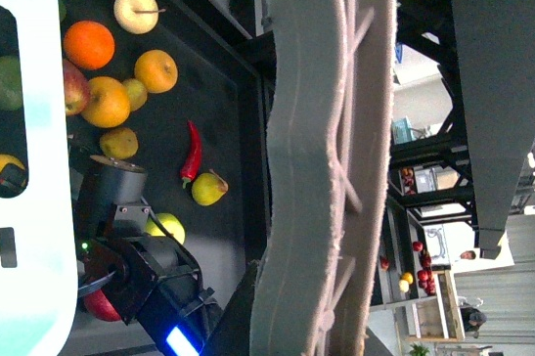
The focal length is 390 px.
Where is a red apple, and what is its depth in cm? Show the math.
Location: (76, 90)
Edge pixels: (75, 67), (78, 112)
Span in the image = √((78 − 75)² + (112 − 67)²) = 45 px
Real span ≈ 6.5 cm
Depth = focal length × real span ÷ span in the image = 390 × 6.5 ÷ 45 = 56.3 cm
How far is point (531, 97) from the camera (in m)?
0.48
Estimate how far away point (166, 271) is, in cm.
34.7
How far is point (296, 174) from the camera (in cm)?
6.4
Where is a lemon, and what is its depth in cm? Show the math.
Location: (118, 144)
Edge pixels: (100, 143), (137, 143)
Span in the image = 137 − 100 = 37 px
Real span ≈ 5.9 cm
Depth = focal length × real span ÷ span in the image = 390 × 5.9 ÷ 37 = 62.2 cm
